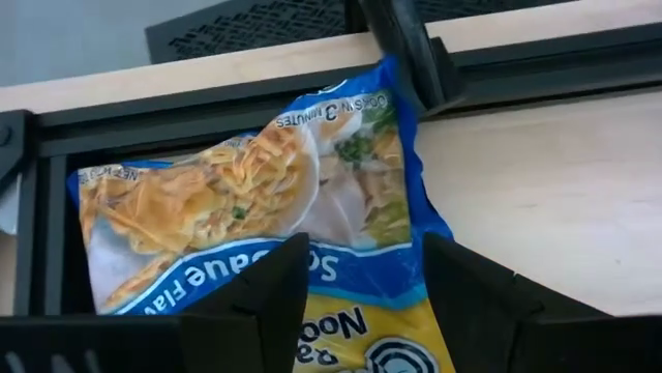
**If the black frame rail at (486, 67) were mistakenly moved to exactly where the blue-and-yellow packet at (264, 223) is, would it shift to the right or left?**
left

**Suppose a light puff of air blows the blue-and-yellow packet at (264, 223) slightly toward the camera's right. Do the blue-and-yellow packet at (264, 223) and the black frame rail at (486, 67) end up further apart or closer together?**
closer together

